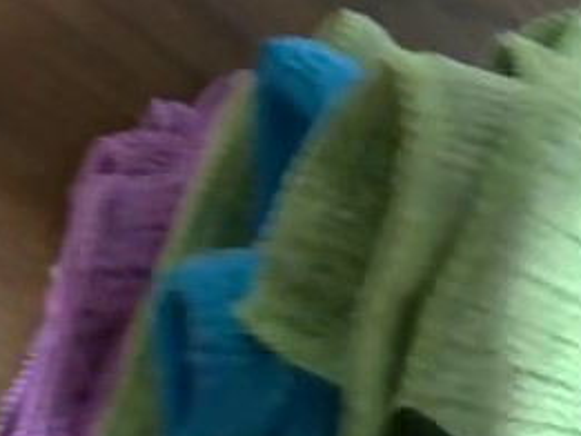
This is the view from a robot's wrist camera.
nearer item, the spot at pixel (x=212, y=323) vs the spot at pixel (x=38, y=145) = spot at pixel (x=212, y=323)
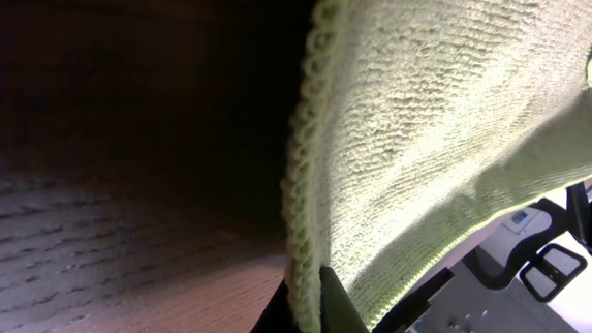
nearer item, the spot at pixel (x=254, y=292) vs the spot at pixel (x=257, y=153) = spot at pixel (x=257, y=153)
